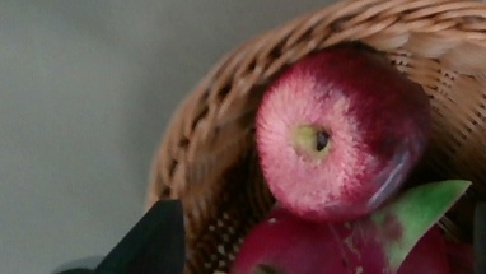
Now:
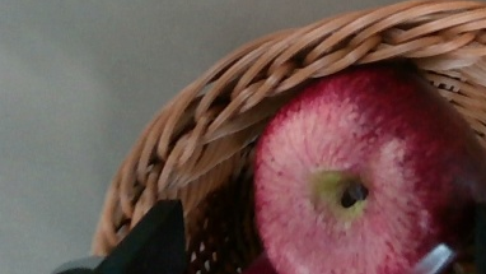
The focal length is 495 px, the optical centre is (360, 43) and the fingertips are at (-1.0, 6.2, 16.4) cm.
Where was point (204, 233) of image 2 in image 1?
[226, 204]
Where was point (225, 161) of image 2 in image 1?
[234, 143]
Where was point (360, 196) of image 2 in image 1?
[325, 140]
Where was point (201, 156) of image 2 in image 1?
[215, 137]
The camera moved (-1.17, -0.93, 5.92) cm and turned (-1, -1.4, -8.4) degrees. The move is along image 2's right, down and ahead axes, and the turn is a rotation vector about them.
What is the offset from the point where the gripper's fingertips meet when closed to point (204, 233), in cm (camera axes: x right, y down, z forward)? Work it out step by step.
Same point in image 1: (226, 204)
Lens distortion: small
Without the rotation = (226, 204) rotated by (1, 1.4, 8.4) degrees = (218, 173)
Parallax in y = 173 - 233 = -60 px
Pixels from centre = 173 - 43 = 130 px
Depth = (focal length × move down - pixels from centre × move ahead) / parallax = (495 × (-0.93) - 130 × 5.92) / (-60) = (-460.35 - 769.6) / (-60) = -1229.95 / (-60) = 20.5 cm
Right of the camera = (x - centre x) × depth / focal length = (204 - 360) × 20.5 / 495 = -6.5 cm
Down from the camera = (y - centre y) × depth / focal length = (233 - 43) × 20.5 / 495 = 7.9 cm
From the fingertips = (right, down, depth) - fingertips = (-6.5, 7.9, 20.5) - (-1.0, 6.2, 16.4) = (-5.5, 1.7, 4.1) cm
If I closed now, would that point be between the fingertips? no
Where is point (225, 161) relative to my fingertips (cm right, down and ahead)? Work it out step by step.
Same point in image 1: (234, 143)
Lens distortion: small
Without the rotation = (234, 143) rotated by (1, 1.4, 8.4) degrees = (235, 115)
Parallax in y = 115 - 161 = -46 px
Pixels from centre = 115 - 43 = 72 px
Depth = (focal length × move down - pixels from centre × move ahead) / parallax = (495 × (-0.93) - 72 × 5.92) / (-46) = (-460.35 - 426.24) / (-46) = -886.59 / (-46) = 19.3 cm
Right of the camera = (x - centre x) × depth / focal length = (225 - 360) × 19.3 / 495 = -5.3 cm
Down from the camera = (y - centre y) × depth / focal length = (161 - 43) × 19.3 / 495 = 4.6 cm
From the fingertips = (right, down, depth) - fingertips = (-5.3, 4.6, 19.3) - (-1.0, 6.2, 16.4) = (-4.3, -1.6, 2.9) cm
If I closed now, would that point be between the fingertips? no
